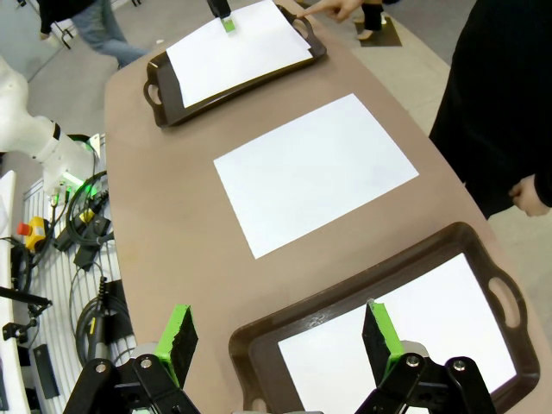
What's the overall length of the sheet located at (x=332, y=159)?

Approximately 29.5 cm.

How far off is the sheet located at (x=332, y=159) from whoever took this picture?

Approximately 50.9 cm.

